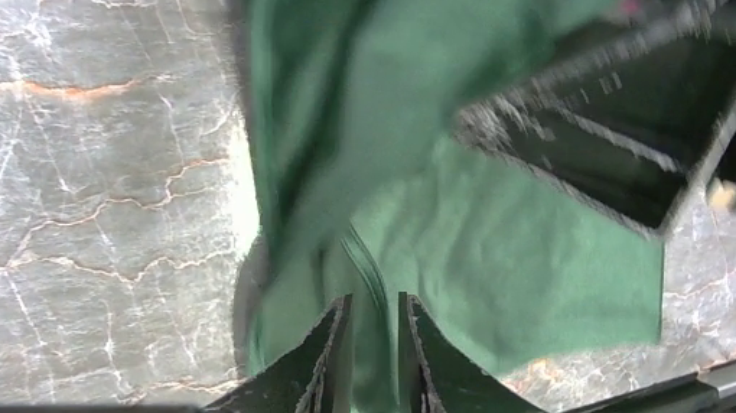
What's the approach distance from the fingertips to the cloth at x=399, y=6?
about 125 mm
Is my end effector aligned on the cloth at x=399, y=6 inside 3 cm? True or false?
true
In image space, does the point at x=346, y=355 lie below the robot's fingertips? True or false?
true
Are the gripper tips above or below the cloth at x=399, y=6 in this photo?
below
